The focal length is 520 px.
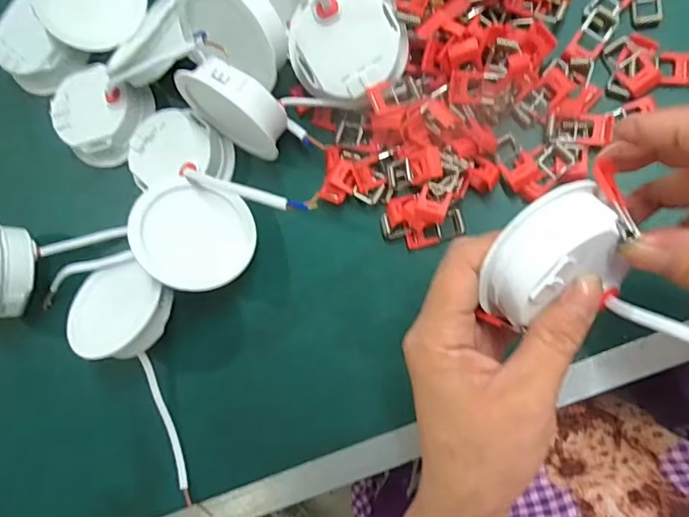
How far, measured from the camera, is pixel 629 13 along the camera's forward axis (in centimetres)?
30.3

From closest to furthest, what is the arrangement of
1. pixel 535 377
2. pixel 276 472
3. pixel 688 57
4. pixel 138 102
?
pixel 535 377 → pixel 688 57 → pixel 276 472 → pixel 138 102

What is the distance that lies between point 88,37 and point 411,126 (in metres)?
0.234

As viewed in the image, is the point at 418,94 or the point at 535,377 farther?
the point at 418,94

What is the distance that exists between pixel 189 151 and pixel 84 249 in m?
0.120

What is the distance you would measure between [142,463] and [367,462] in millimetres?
151

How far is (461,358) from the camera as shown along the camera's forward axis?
21.0 centimetres

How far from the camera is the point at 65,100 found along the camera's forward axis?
38.2 cm

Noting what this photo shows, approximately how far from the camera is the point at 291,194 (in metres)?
0.355

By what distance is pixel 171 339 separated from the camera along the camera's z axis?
1.202ft

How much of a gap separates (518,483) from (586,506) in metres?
0.118

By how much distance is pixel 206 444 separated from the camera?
1.165ft

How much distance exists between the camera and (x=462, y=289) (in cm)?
21.2

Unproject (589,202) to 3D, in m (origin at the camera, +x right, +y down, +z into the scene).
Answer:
(0.097, -0.022, 0.201)

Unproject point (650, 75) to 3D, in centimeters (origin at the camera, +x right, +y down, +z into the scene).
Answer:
(17.6, -10.5, 28.9)

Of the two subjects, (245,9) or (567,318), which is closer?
(567,318)

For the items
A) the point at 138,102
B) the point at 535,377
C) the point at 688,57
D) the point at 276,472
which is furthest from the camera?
the point at 138,102

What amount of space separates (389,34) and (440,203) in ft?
0.341

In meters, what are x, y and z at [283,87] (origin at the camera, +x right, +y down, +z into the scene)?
(-0.040, -0.114, 0.353)

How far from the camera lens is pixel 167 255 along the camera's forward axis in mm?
320

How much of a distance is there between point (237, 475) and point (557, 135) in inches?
11.54

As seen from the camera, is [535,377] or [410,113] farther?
[410,113]

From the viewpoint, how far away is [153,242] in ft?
1.048
